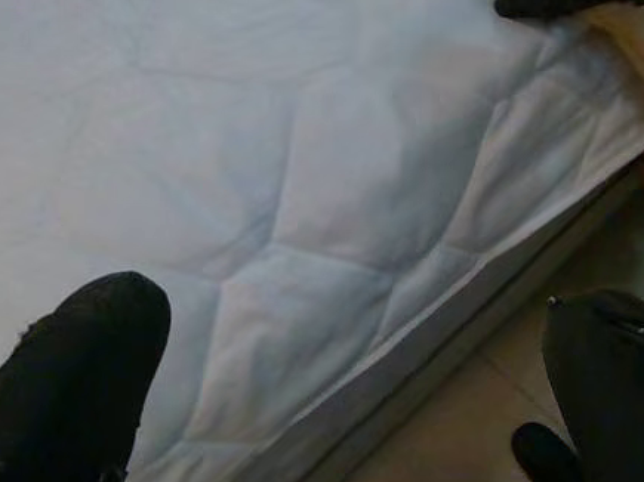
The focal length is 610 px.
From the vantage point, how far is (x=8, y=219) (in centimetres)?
29.8

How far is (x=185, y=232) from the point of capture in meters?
0.30

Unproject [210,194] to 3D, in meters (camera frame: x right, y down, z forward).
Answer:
(-0.057, -0.024, 0.311)

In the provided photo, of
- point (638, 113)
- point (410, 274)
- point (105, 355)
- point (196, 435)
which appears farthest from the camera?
point (638, 113)

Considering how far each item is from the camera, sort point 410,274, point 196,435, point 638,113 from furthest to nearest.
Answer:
point 638,113
point 410,274
point 196,435

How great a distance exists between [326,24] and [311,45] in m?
0.02

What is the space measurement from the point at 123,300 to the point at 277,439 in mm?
284

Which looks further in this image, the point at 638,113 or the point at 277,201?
the point at 638,113

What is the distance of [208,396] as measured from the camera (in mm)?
299

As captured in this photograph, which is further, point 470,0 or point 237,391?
point 470,0

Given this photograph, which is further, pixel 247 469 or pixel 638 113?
pixel 638 113

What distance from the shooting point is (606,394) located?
0.268 feet

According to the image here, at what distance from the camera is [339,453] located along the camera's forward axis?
1.830 ft

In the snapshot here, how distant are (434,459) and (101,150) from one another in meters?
0.67

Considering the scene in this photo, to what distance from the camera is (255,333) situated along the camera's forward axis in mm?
307

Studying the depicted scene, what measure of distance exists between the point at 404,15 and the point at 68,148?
20.4 centimetres

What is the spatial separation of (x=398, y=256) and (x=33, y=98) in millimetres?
223

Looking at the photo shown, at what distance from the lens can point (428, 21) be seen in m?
0.36

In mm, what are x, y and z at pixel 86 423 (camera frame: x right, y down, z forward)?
(-28, 22, 69)

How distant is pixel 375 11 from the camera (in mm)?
359

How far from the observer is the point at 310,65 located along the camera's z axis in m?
0.34

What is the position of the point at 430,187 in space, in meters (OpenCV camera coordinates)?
(0.061, -0.030, 0.347)

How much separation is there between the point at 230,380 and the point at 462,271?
16.9cm
